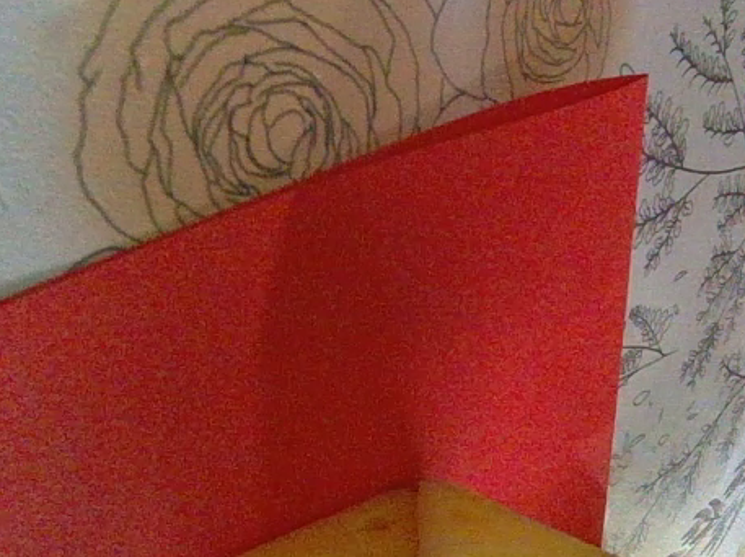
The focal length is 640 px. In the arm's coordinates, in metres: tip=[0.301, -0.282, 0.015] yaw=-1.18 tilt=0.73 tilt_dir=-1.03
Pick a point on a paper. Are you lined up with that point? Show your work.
Paper: at (370, 334)
Spot straight below the gripper: (413, 512)
Offset right in the image ≈ -0.010 m
Offset up in the image ≈ 0.033 m
Image right, in the arm's axes = (cos(yaw), sin(yaw)) = (cos(-1.18), sin(-1.18)) = (0.381, -0.925)
Image up, in the arm's axes = (-sin(yaw), cos(yaw)) = (0.925, 0.381)
Move = offset right * image right + offset up * image up = -0.010 * (0.381, -0.925) + 0.033 * (0.925, 0.381) = (0.027, 0.022) m
Goal = tip + move = (0.301, -0.282) + (0.027, 0.022) = (0.328, -0.260) m
Length of the move = sqrt(0.027^2 + 0.022^2) = 0.035 m
Lined up (within 0.02 m)? 0.035 >= 0.02, so no
